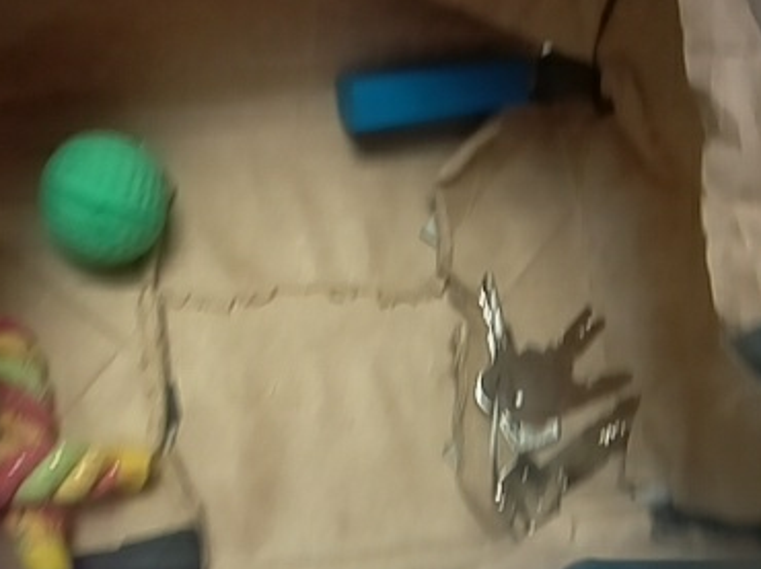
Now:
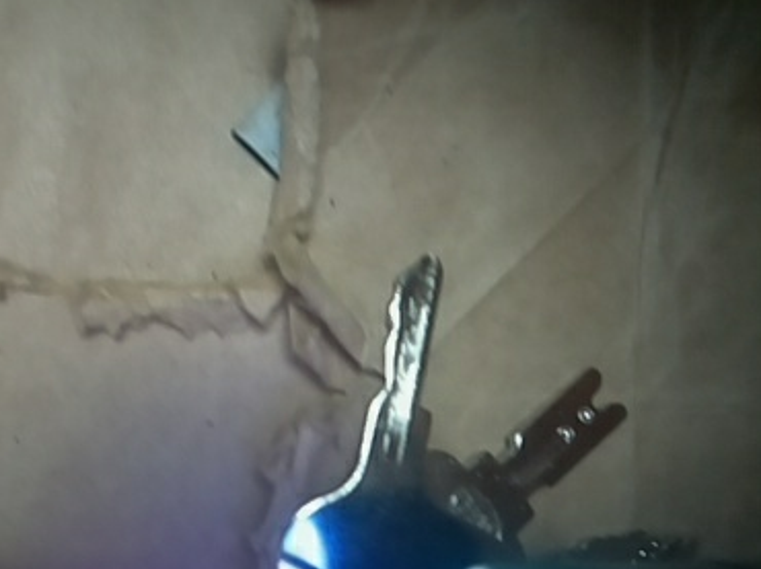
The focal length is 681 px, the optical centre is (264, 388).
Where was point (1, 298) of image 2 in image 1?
[353, 299]
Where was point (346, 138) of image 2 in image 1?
[459, 228]
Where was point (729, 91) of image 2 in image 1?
[603, 182]
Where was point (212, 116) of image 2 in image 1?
[412, 229]
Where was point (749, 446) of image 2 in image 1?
[643, 313]
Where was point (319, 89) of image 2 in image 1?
[447, 214]
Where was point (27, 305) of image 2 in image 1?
[362, 300]
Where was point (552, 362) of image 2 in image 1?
[553, 295]
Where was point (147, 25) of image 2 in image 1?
[386, 204]
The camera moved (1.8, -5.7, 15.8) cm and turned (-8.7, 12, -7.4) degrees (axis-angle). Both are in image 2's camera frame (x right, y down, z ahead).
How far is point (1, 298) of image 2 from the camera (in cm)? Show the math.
In image 1: (353, 299)
Lens distortion: small
With the camera's turn undone = (353, 299) rotated by (8.7, -12, 7.4) degrees = (228, 195)
Disparity in x = 228 - 1 = 227 px
Pixels from centre = 228 - 264 = -36 px
Depth = (focal length × move right - pixels from centre × move ahead) / disparity = (681 × 1.8 - (-36) × 15.8) / 227 = (1225.8 - (-568.8)) / 227 = 1794.6 / 227 = 7.9 cm
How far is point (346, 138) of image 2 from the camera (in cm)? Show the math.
In image 1: (459, 228)
Lens distortion: small
With the camera's turn undone = (459, 228) rotated by (8.7, -12, 7.4) degrees = (342, 141)
Disparity in x = 342 - 346 = -4 px, too small to triangulate
Depth ≈ 8.4 cm
